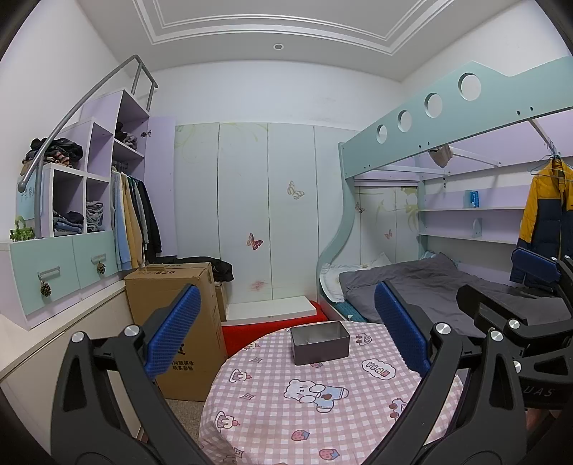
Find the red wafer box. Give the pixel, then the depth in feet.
not visible
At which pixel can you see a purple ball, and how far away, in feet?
purple ball not visible
The pink checked cloth seen at (286, 404) is how far from the camera? [feet]
around 1 ft
